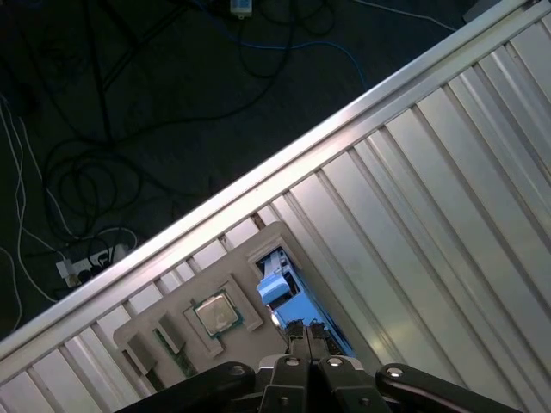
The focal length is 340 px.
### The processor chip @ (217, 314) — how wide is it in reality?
3.4 cm.

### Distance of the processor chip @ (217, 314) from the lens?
32.8 cm.

